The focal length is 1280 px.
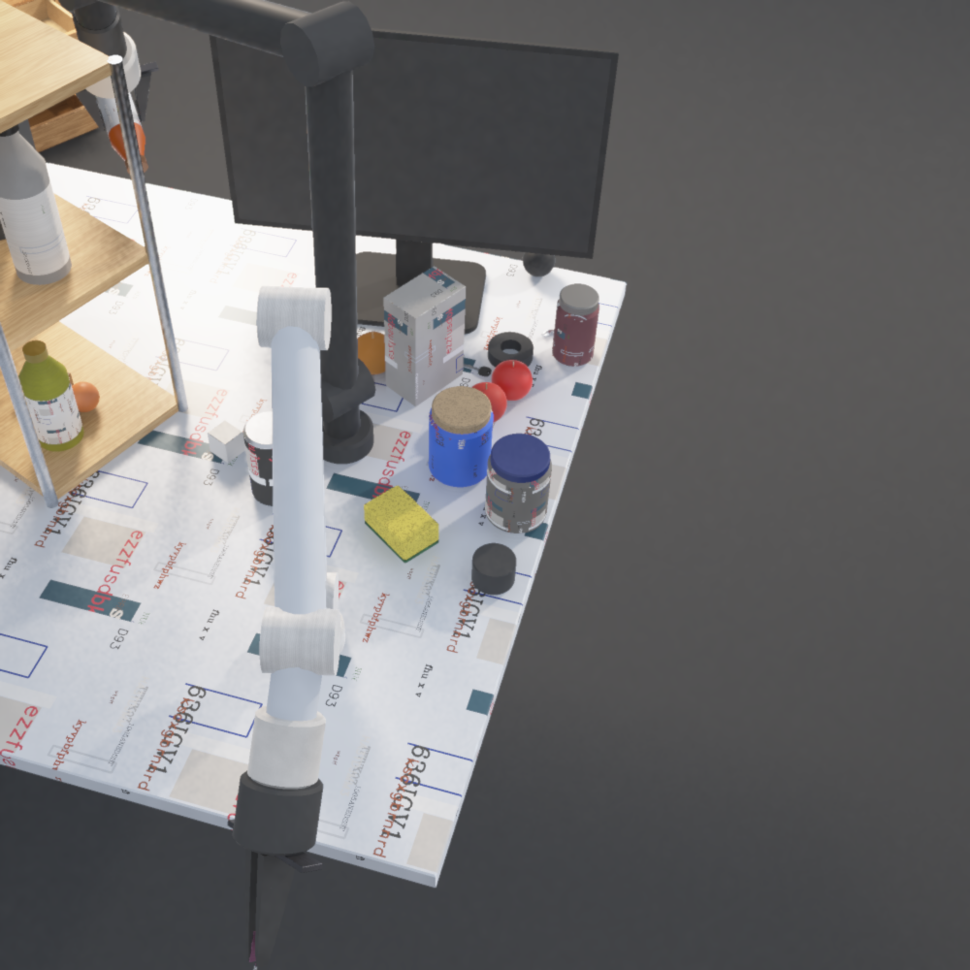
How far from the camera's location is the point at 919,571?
2495 millimetres

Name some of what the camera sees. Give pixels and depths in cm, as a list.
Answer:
- jar (575, 324): 185.4 cm

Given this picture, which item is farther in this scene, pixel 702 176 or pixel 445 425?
pixel 702 176

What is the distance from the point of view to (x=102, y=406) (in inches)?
71.22

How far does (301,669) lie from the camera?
1.181 meters

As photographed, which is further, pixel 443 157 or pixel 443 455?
pixel 443 157

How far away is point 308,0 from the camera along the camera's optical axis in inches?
152.16

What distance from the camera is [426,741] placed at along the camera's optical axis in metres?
1.492

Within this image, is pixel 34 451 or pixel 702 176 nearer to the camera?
pixel 34 451

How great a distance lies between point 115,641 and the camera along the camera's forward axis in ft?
5.142

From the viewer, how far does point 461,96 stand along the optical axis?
1.744m

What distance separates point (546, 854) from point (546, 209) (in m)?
1.022

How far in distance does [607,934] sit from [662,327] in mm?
1440

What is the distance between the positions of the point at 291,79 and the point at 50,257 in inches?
17.02

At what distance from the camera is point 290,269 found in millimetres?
2049

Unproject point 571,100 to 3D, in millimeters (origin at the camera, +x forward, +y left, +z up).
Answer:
(1731, -117, 520)

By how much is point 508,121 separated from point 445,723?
0.826 m

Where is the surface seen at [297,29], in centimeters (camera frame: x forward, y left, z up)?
(129.2, 18.9, 45.9)
